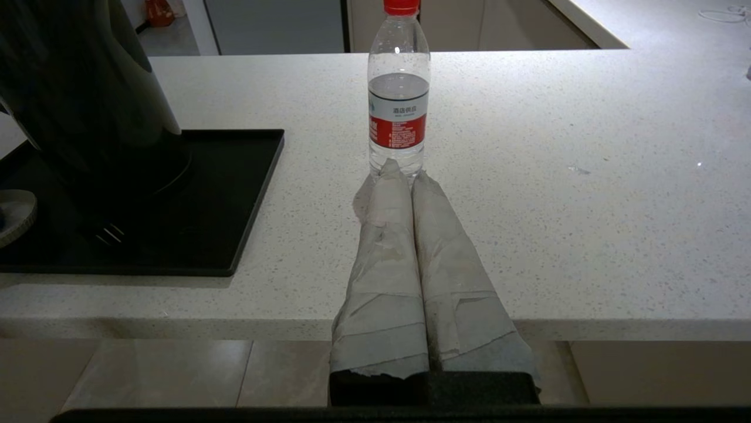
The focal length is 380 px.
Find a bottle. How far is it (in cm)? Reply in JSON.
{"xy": [400, 53], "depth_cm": 34.3}
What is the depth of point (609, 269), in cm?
35.4
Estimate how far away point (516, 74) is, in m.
0.652
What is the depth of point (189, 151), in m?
0.473
